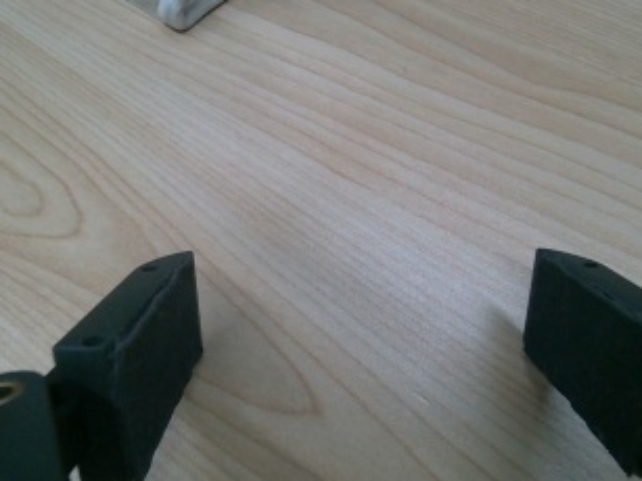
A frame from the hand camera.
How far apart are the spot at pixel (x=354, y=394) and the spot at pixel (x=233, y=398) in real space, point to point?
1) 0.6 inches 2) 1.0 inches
2) 1.0 inches
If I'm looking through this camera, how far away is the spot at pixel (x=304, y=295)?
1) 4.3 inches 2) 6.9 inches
1) 4.3 inches
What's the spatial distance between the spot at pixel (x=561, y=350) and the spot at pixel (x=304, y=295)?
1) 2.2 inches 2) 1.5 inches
1) 2.2 inches
